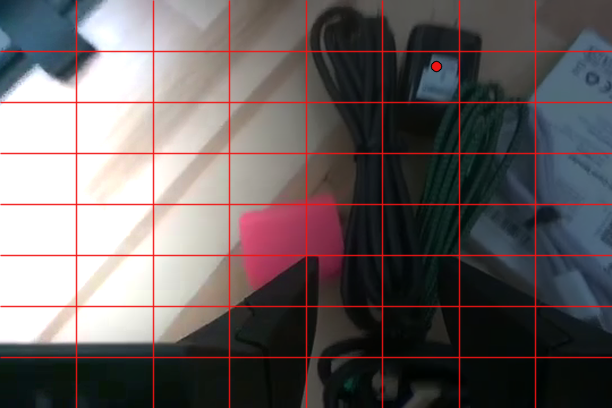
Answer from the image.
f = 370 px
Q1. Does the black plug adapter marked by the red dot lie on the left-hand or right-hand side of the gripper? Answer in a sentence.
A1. In this image, the black plug adapter marked by the red dot sits on the gripper's right.

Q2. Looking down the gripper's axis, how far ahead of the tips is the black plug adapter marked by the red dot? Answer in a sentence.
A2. The approach depth from the fingertips to the black plug adapter marked by the red dot is about 0.067m.

